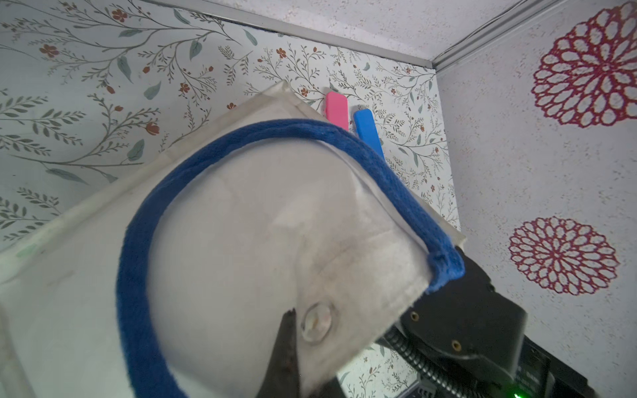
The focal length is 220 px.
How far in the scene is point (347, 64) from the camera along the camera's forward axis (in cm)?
46.7

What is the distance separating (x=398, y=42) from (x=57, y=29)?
0.627 m

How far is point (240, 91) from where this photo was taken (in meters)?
0.359

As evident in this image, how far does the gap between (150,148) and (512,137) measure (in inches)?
31.27

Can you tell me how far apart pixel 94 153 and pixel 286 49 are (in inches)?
12.96

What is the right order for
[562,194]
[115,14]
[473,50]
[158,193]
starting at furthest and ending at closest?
[473,50]
[562,194]
[115,14]
[158,193]

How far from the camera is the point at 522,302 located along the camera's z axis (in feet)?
1.916

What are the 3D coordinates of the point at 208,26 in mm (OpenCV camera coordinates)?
(-147, -249, 344)

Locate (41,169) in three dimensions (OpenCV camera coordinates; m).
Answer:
(-0.296, -0.030, 0.250)

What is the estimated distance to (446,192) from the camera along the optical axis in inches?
22.80

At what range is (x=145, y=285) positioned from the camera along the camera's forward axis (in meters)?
0.130

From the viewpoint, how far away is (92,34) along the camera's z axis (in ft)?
0.919

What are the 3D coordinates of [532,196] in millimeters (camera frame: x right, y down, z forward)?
(567, -1, 547)

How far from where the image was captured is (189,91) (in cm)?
32.5

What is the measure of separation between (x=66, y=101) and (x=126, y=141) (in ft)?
0.234

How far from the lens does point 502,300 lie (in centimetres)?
11.9

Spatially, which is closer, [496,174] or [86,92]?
[86,92]

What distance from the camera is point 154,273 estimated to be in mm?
133

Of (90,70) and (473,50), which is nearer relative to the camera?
(90,70)

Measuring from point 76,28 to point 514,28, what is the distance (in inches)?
33.38

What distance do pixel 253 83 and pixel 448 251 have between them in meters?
0.371

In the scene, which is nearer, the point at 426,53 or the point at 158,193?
the point at 158,193

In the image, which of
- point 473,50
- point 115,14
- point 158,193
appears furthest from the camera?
point 473,50
